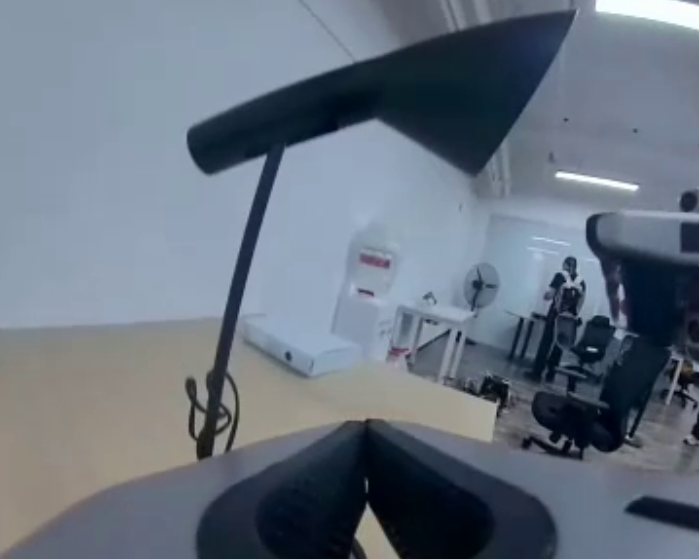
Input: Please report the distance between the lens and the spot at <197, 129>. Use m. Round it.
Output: 0.2 m
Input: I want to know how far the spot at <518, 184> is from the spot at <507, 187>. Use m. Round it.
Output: 0.5 m
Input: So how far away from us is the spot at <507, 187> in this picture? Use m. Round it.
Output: 4.4 m
